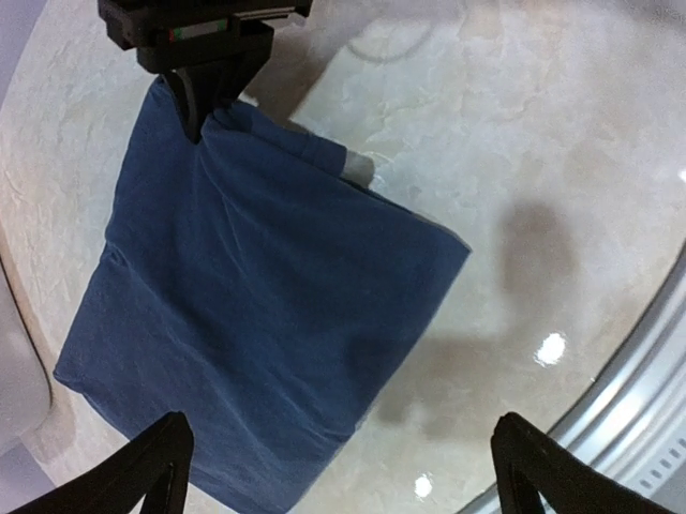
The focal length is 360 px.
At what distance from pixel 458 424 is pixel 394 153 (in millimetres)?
179

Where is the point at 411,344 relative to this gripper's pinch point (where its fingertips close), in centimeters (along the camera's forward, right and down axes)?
(11.0, 4.0, 0.1)

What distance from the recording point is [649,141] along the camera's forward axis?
16.7cm

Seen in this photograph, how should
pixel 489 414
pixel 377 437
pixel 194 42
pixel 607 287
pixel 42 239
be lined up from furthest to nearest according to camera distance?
pixel 42 239, pixel 377 437, pixel 489 414, pixel 607 287, pixel 194 42

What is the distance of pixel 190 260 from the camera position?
217mm

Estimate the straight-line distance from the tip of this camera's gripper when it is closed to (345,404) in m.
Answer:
0.11

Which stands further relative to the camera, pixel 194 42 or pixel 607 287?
pixel 607 287

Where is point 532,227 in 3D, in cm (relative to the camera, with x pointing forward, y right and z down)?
(19.4, 11.2, -1.4)

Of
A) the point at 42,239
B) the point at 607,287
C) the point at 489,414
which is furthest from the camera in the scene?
the point at 42,239

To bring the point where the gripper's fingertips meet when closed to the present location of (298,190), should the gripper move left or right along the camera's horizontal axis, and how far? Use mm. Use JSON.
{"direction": "left", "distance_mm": 22}

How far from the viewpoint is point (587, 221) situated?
18.4cm

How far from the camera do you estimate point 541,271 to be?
195mm

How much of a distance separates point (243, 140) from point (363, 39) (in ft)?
0.34

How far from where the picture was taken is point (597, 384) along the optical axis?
0.19m

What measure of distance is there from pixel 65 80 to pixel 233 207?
0.956 ft

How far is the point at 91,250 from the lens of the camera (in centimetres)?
28.4

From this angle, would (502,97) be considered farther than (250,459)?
No

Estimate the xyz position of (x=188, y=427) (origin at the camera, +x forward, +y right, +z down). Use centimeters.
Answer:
(9.3, -4.5, 5.2)

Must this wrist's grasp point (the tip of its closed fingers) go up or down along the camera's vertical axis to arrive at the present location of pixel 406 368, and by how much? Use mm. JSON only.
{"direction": "down", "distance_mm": 22}

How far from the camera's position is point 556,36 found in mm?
176

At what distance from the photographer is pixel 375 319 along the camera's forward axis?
19.7 centimetres

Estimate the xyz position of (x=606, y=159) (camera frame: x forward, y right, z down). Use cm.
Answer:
(17.7, 16.2, -5.6)

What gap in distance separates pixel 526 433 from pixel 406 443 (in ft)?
0.56

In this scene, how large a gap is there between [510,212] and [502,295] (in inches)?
1.93

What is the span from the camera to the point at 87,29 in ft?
0.89

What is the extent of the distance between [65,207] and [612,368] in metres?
0.48
